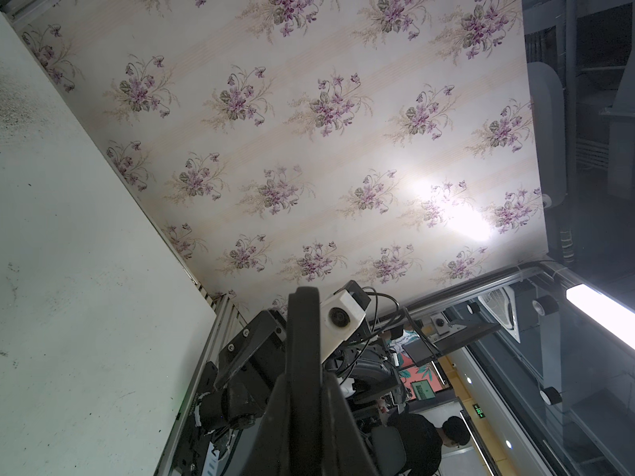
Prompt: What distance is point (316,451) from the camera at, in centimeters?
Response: Somewhere near 7.5cm.

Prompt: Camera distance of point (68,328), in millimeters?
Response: Depth: 369mm.

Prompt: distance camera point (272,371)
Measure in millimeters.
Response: 272mm or so.

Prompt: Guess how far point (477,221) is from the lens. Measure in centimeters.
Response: I'd estimate 78.5cm.

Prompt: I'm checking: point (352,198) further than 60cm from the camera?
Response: Yes

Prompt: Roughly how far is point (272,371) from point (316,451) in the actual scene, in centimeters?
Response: Just about 21.4cm.

